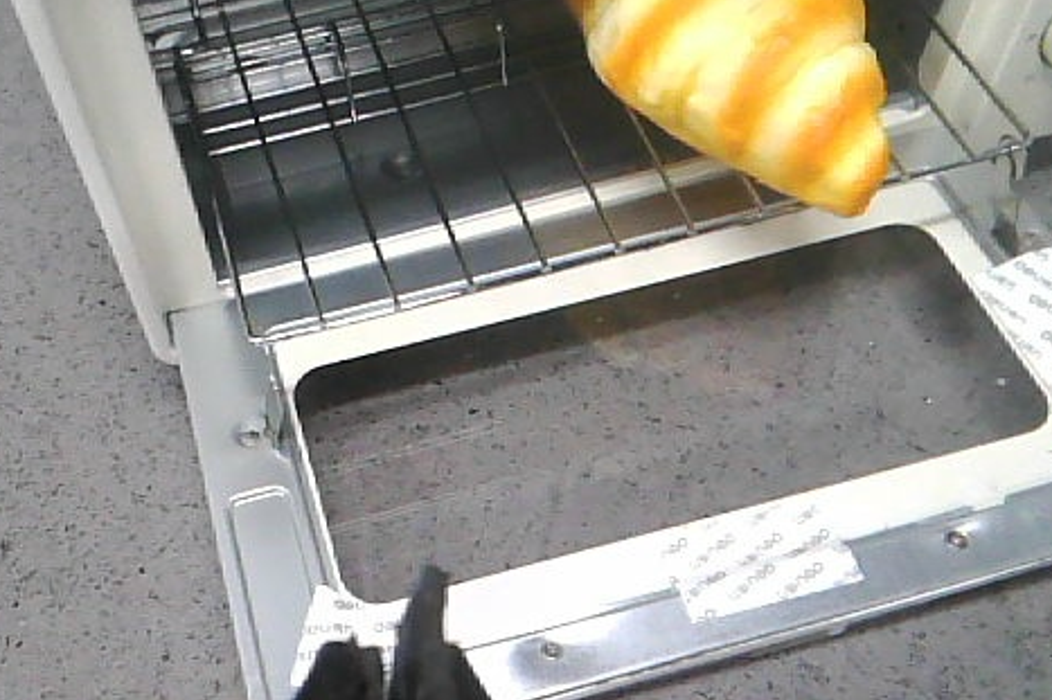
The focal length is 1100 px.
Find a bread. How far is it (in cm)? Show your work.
Location: (758, 73)
Opposite edges: (622, 99), (884, 99)
Size in pixels = 884 − 622 = 262 px
True size ≈ 7.3 cm
Distance = focal length × true size / size in pixels = 1100 × 7.3 / 262 = 30.6 cm
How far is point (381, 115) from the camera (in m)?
0.416
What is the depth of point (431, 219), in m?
0.382
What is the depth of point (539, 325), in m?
0.407
